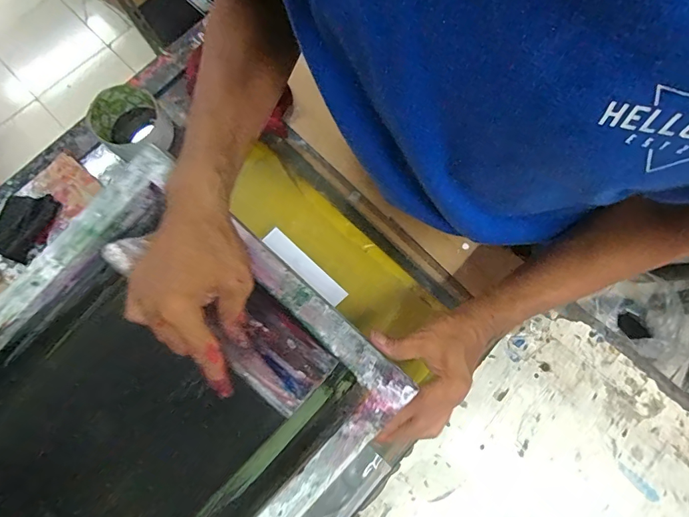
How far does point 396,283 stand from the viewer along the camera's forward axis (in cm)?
55.5

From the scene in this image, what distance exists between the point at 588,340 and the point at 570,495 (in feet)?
0.566

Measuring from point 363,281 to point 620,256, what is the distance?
30.1 centimetres

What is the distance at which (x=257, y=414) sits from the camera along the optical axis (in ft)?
1.392

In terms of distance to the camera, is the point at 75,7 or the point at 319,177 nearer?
the point at 319,177

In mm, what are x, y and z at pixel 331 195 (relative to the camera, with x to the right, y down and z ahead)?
(-15, -80, 530)

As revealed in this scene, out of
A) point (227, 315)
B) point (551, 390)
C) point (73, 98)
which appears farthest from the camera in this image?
point (73, 98)

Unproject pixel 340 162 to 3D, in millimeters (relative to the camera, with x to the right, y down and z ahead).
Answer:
(-4, -122, 528)

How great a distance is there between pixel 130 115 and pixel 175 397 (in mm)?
357

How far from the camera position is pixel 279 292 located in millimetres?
399

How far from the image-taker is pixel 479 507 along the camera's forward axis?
0.447 m

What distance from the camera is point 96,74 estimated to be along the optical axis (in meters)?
1.672

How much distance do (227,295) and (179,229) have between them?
0.061m

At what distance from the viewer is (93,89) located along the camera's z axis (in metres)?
1.674

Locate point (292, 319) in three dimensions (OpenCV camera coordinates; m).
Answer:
(-0.048, 0.058, 0.394)

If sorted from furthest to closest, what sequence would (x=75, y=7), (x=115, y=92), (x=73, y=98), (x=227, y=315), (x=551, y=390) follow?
(x=73, y=98)
(x=75, y=7)
(x=115, y=92)
(x=551, y=390)
(x=227, y=315)

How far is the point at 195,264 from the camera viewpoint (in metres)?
0.318

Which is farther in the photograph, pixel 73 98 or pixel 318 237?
pixel 73 98

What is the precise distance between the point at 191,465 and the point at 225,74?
1.204ft

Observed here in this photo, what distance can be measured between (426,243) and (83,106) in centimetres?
169.5

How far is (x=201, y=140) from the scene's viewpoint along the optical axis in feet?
1.127

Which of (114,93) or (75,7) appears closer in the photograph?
(114,93)

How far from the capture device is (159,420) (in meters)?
0.433
